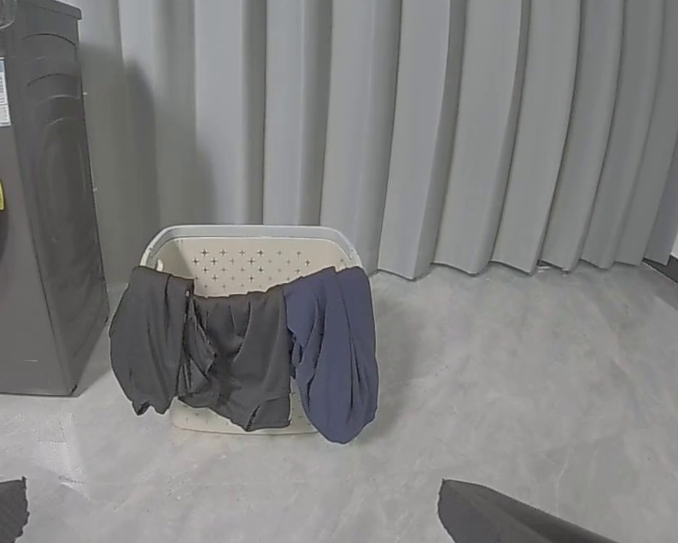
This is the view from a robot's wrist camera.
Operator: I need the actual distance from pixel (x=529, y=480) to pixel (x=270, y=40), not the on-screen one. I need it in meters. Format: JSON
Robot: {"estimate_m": 1.23}
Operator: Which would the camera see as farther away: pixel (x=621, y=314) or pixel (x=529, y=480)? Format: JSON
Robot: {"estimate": "pixel (x=621, y=314)"}
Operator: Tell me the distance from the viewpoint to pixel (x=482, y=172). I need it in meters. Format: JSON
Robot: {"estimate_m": 1.45}
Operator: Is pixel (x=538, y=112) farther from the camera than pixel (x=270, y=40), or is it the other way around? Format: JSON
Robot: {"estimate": "pixel (x=538, y=112)"}
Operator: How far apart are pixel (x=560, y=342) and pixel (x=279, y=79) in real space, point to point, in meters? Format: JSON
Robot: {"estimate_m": 1.10}
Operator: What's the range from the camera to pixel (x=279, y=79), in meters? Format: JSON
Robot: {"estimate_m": 1.19}
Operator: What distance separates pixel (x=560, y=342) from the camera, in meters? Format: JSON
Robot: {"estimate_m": 1.27}
